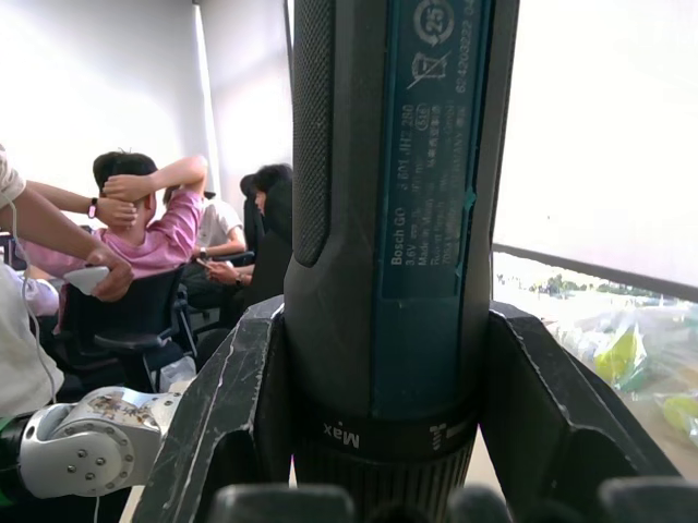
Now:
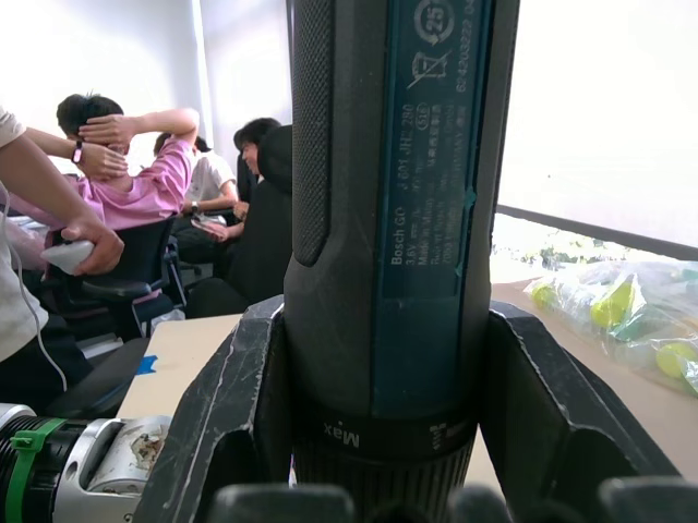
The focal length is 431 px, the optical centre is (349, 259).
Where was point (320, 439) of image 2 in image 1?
on the gripper
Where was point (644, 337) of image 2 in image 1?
[647, 389]
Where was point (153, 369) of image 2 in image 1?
hidden
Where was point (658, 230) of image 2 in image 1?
[658, 270]
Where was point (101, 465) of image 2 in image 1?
out of view
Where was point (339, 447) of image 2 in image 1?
on the gripper
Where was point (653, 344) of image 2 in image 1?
[657, 400]
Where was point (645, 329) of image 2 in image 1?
[647, 381]
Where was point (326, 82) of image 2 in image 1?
on the gripper
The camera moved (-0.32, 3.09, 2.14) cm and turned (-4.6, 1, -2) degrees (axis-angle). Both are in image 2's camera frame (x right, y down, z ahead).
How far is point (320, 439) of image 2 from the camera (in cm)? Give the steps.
Same point in image 1: it moves with the camera, so can't triangulate
Depth ≈ 7.6 cm
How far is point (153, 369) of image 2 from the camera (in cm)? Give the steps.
Same point in image 1: hidden, so can't triangulate
Depth ≈ 49.5 cm
